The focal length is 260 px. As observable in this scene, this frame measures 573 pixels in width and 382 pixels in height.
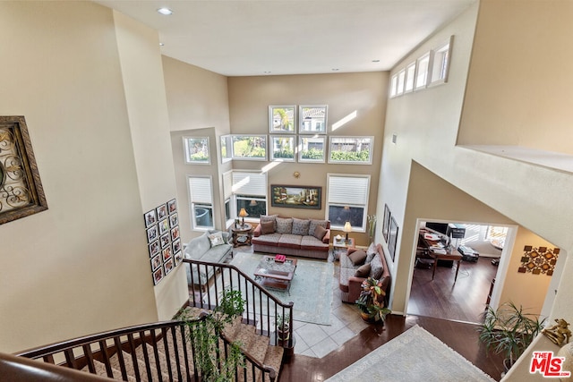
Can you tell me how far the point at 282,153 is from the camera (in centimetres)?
855

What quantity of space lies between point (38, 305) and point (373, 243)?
7228mm

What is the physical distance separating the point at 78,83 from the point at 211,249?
5.63 m

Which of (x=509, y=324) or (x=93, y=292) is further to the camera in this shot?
(x=509, y=324)

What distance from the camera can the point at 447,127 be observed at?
127 inches

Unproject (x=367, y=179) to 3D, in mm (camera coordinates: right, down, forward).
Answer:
(2524, -363, 8117)

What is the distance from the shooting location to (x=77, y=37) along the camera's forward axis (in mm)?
2521

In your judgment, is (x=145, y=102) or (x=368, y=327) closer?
(x=145, y=102)

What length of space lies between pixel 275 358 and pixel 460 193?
408 centimetres

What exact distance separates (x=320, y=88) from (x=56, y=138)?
673 cm

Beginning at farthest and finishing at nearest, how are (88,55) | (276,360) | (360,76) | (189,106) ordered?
(360,76)
(189,106)
(276,360)
(88,55)

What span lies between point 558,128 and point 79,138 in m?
4.95

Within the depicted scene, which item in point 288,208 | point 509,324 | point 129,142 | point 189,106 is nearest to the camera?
point 129,142

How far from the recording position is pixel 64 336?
2463 millimetres

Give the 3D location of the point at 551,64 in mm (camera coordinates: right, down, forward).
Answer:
(2722, -1299, 2682)

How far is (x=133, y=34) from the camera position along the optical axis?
3.17 meters

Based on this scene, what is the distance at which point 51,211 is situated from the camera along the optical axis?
7.69 feet

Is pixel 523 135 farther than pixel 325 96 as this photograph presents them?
No

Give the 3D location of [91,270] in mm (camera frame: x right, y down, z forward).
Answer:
(-2065, 845, 2764)

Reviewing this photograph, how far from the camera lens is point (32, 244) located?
2.21 meters

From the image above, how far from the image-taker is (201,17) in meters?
3.17

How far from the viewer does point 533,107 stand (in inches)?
109

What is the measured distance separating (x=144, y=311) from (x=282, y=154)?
19.9 ft
